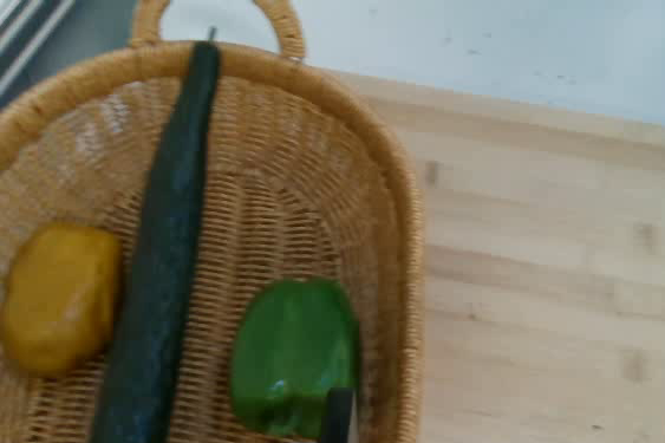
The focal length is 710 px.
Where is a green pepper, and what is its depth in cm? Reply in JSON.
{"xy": [292, 354], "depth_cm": 35.9}
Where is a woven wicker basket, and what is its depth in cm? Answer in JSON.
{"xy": [390, 235], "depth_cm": 43.7}
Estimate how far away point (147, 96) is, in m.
0.449
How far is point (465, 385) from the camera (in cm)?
44.9
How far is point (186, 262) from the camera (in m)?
0.399
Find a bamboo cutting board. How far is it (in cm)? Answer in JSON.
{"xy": [567, 307], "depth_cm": 47.9}
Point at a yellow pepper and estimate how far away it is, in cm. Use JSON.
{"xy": [60, 298], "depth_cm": 37.5}
